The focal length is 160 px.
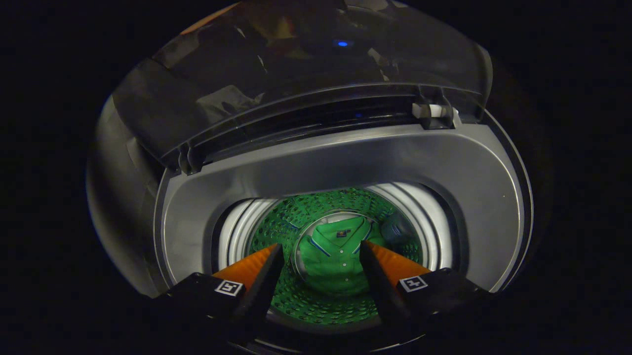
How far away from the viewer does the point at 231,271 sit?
0.271 feet

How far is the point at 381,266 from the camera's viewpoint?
9.6 cm

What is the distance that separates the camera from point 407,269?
0.08 m

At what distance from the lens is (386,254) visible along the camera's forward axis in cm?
11.5
